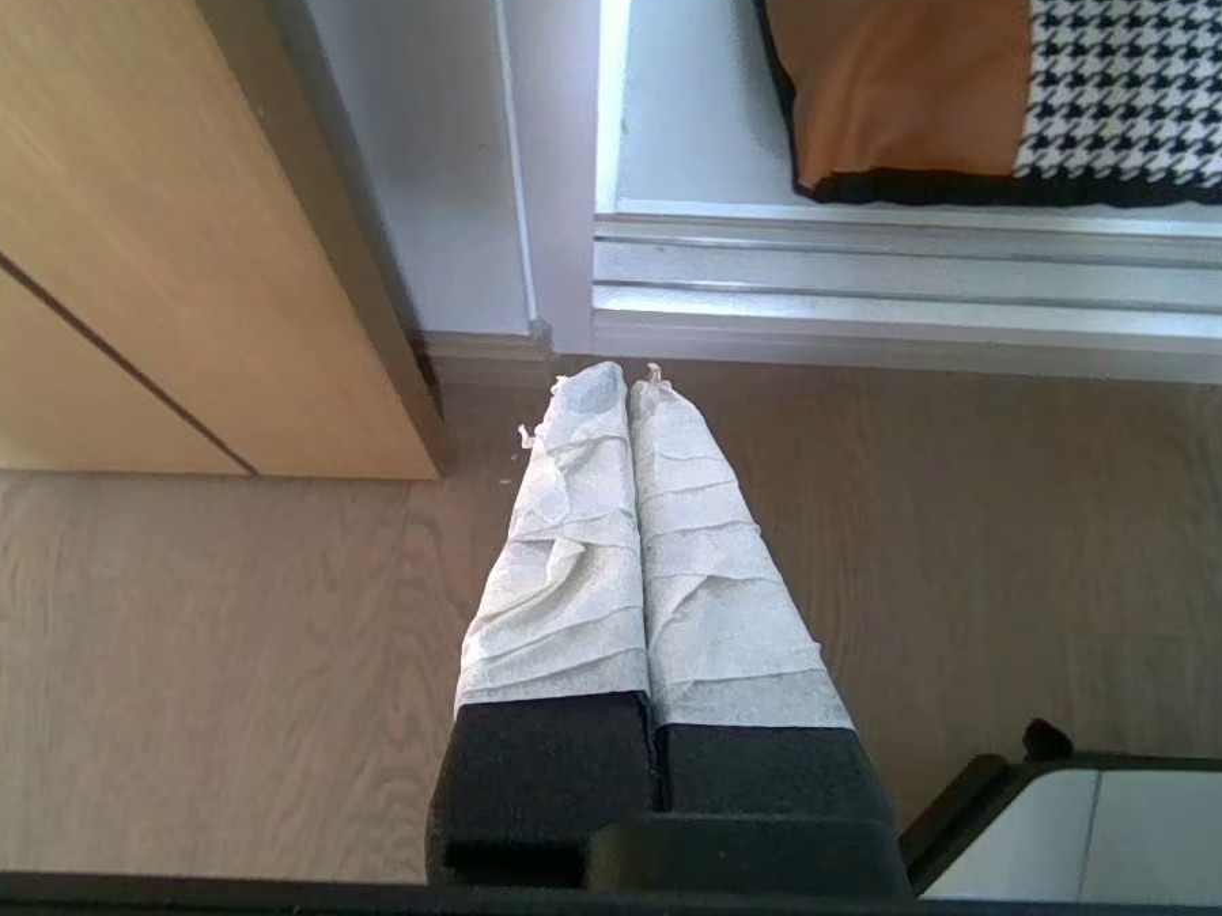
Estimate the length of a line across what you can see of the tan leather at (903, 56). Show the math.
True size ≈ 17.9 cm
Opposite edges: (782, 64), (1029, 49)
Size in the image = sqrt((1029 - 782)^2 + (64 - 49)^2) = 247 px
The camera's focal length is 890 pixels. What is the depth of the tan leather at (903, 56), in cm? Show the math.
Depth = focal length * true size / size in the image = 890 * 17.9 / 247 = 64.5 cm
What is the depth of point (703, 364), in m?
0.79
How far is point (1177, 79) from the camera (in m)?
0.64
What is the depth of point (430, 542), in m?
0.74
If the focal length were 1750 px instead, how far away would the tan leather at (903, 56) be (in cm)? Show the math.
Depth = focal length * true size / size in the image = 1750 * 17.9 / 247 = 126.8 cm
